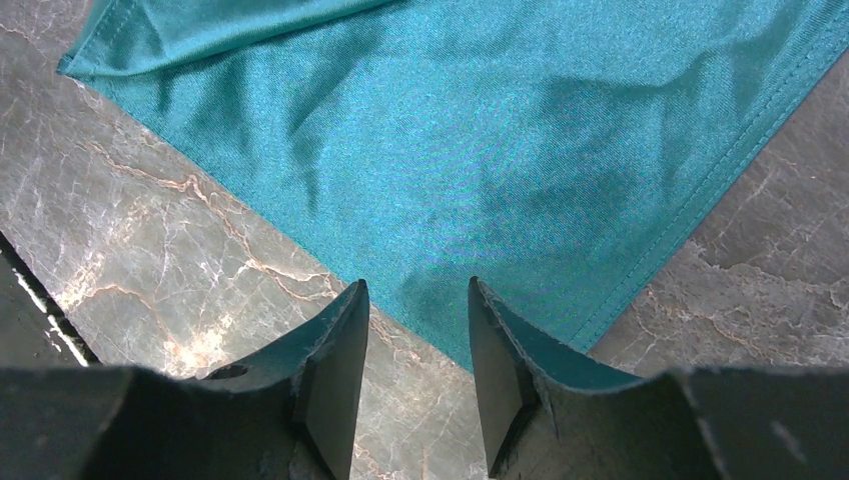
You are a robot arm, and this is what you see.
Projected onto the approach axis, the distance from the fingertips to the cloth located at 508,140 comes to 2.0 inches.
